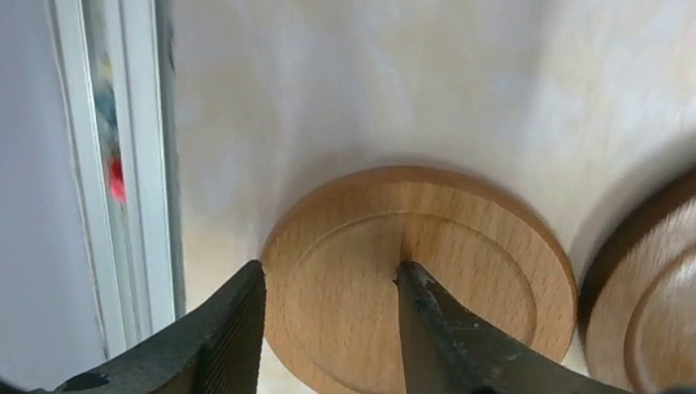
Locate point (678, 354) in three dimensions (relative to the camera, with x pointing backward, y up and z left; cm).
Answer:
(-15.1, -4.2, -8.8)

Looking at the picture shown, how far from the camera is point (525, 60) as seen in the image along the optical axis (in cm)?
12.6

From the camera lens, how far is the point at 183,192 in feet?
0.515

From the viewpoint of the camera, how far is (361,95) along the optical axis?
0.443ft

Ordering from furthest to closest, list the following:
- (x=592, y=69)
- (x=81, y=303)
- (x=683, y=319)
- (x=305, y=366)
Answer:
(x=81, y=303), (x=305, y=366), (x=683, y=319), (x=592, y=69)

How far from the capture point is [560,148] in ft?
0.441

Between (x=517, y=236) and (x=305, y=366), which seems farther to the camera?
(x=305, y=366)

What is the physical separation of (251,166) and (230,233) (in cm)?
2.4

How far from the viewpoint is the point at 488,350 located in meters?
0.088

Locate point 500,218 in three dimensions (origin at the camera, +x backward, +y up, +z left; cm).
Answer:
(-14.2, -0.5, -3.8)

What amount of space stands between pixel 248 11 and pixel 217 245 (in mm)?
69

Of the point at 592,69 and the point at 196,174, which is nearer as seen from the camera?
the point at 592,69

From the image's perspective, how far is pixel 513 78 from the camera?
12.8 cm

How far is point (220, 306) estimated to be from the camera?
107 mm

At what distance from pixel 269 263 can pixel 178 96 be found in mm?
52

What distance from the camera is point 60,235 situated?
228 millimetres
